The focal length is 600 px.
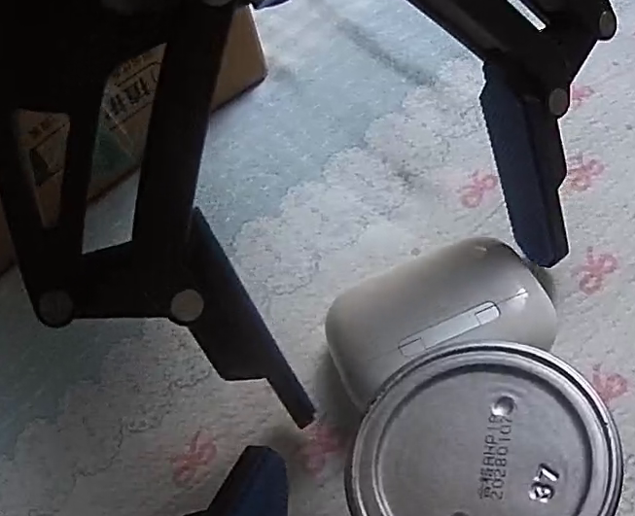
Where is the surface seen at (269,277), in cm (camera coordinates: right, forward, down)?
(-1.5, 18.9, 0.6)

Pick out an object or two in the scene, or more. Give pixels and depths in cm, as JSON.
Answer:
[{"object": "silver tin can", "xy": [486, 475], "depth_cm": 9.9}, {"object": "white earbud case", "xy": [440, 320], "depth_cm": 14.3}]

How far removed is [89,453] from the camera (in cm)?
16.6

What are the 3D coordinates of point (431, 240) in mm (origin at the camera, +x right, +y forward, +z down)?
(35, 181, -5)

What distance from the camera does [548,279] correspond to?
0.161 metres

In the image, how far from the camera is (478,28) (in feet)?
0.386

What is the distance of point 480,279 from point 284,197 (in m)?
0.085

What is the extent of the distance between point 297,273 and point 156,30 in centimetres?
10.7

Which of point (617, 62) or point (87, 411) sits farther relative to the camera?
point (617, 62)

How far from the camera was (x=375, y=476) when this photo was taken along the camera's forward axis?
0.104 metres

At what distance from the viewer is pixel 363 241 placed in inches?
7.40

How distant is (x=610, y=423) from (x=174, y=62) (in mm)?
99

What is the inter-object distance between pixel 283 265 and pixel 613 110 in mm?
131

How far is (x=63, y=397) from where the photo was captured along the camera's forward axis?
7.13 inches

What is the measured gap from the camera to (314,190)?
207mm

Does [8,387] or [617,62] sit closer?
[8,387]

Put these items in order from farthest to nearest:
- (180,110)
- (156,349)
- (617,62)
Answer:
1. (617,62)
2. (156,349)
3. (180,110)

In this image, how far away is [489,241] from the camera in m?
0.156
